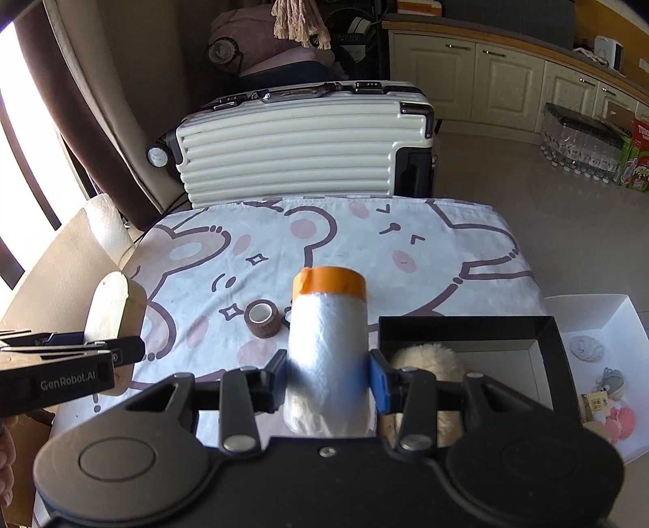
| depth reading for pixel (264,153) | 49.6 centimeters |
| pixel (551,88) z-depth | 88.7 centimeters |
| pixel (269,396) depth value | 9.6 centimeters |
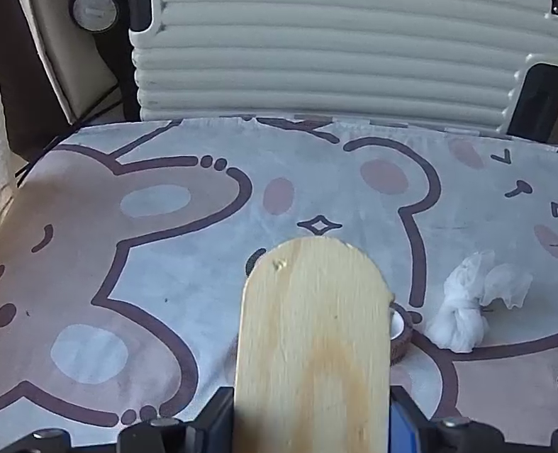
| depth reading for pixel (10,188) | 53.2 centimeters |
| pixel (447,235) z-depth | 46.1 centimeters |
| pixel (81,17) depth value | 48.9 centimeters |
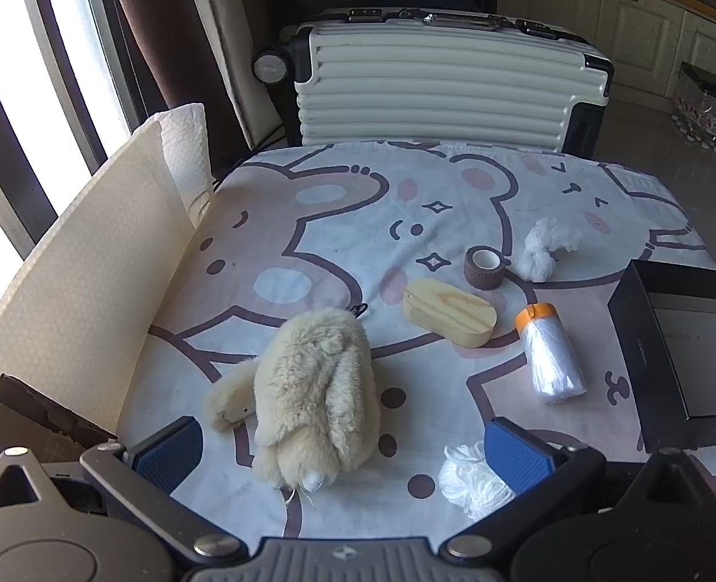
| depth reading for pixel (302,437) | 27.9 centimeters |
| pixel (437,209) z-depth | 53.0 centimeters |
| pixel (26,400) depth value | 25.6 centimeters |
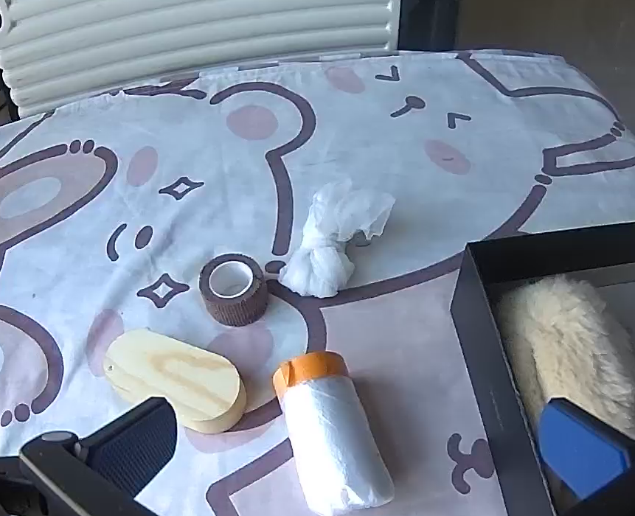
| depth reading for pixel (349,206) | 36.6 centimeters |
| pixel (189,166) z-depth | 46.5 centimeters |
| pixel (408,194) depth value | 42.9 centimeters |
